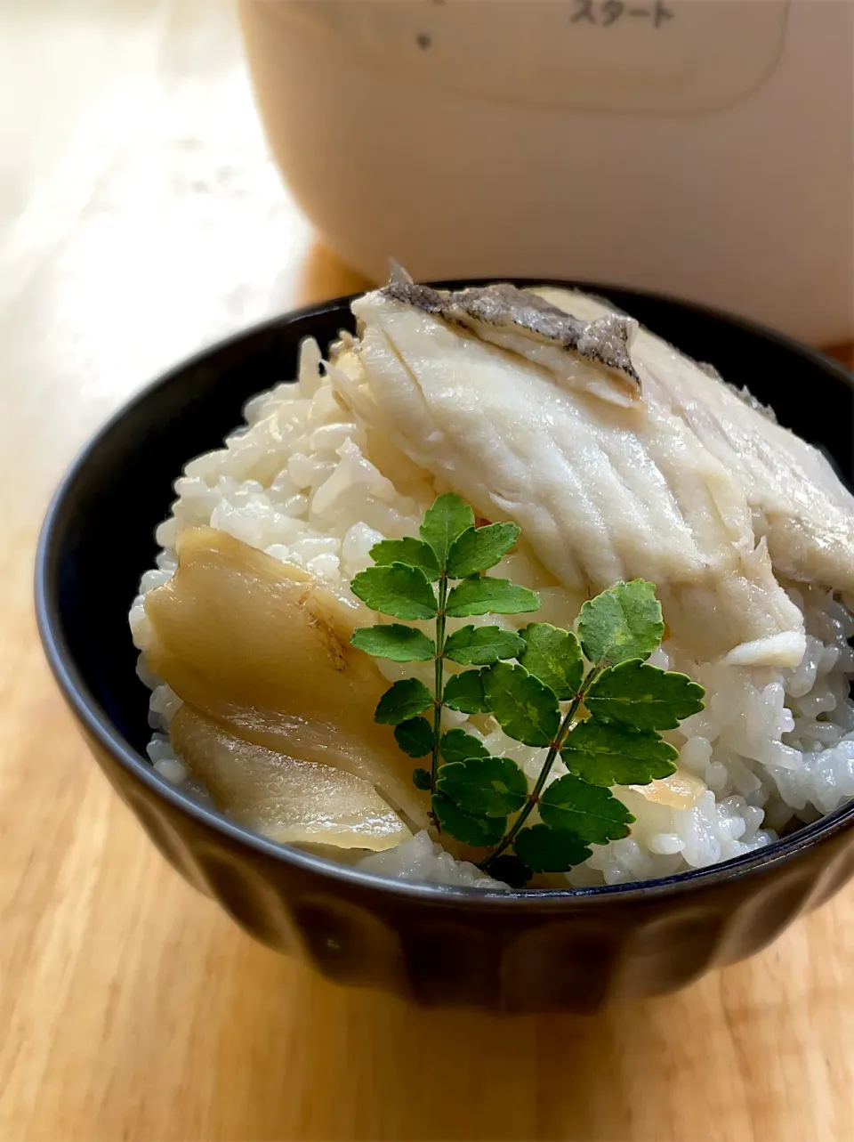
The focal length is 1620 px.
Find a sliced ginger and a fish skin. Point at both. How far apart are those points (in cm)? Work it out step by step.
Sliced ginger: pixel (275, 662), depth ≈ 22.3 cm
Fish skin: pixel (528, 321), depth ≈ 24.1 cm
Offset across the image ≈ 6.1 cm
Depth offset = 24.1 − 22.3 = 1.8 cm
Distance = √(offset across the image² + depth offset²) = √(6.1² + 1.8²) = 6.4 cm
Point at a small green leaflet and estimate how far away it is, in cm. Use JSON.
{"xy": [644, 695], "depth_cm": 19.8}
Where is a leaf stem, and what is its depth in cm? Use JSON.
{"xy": [439, 678], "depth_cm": 20.7}
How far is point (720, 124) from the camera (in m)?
0.30
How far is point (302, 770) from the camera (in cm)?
21.9
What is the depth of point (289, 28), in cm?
31.7
